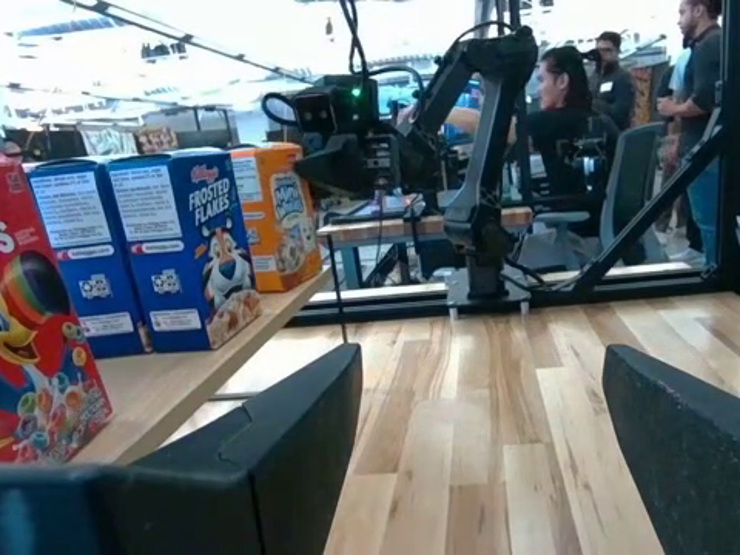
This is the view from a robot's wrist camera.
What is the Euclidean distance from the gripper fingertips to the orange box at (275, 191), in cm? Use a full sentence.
Measured at the fingertips, my distance to the orange box at (275, 191) is 33.5 centimetres.
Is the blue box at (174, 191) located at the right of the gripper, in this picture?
No
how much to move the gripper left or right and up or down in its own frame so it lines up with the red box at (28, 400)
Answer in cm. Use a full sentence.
The gripper should go 17.2 centimetres to the left and 5.4 centimetres down.
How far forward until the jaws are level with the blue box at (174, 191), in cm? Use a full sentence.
In the gripper's forward direction, the gap from the tips to the blue box at (174, 191) measures 19.2 centimetres.
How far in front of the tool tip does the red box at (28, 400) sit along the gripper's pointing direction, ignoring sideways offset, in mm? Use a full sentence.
Along where the gripper points, the separation between its tips and the red box at (28, 400) is 68 millimetres.
